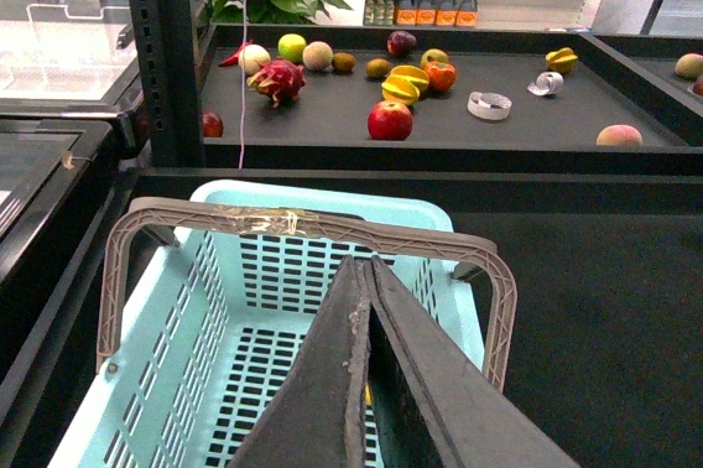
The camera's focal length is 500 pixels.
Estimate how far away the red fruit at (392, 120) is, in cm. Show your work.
Actual size ≈ 9.2 cm
Endpoints: (368, 120), (411, 120)
Size in pixels = 411 - 368 = 43 px
Depth = focal length * actual size / size in pixels = 500 * 9.2 / 43 = 107.0 cm
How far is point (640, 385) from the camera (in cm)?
59.6
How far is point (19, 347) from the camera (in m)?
0.512
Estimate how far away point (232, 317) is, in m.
0.633
